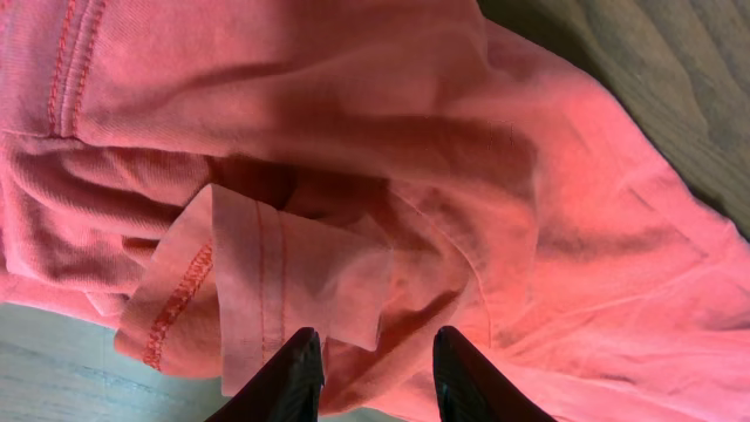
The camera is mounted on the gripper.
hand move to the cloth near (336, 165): 16 millimetres left, 21 millimetres up, 75 millimetres forward
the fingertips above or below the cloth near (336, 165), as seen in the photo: below
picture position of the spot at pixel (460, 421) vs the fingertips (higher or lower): lower
